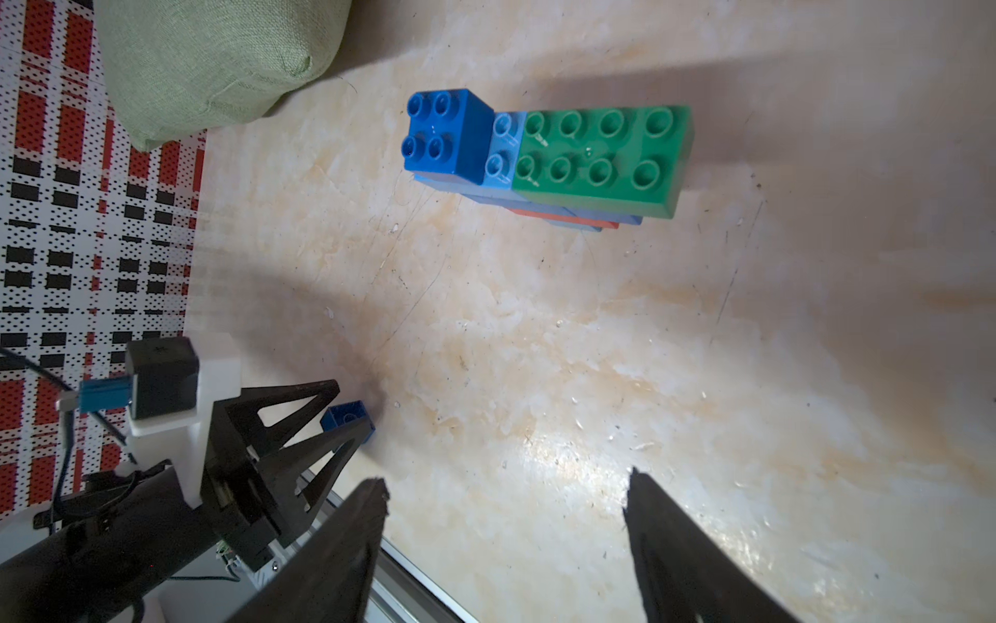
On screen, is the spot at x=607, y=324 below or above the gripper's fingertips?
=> above
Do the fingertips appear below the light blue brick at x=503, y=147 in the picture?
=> yes
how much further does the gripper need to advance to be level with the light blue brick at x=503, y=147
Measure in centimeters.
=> 10.3 centimeters
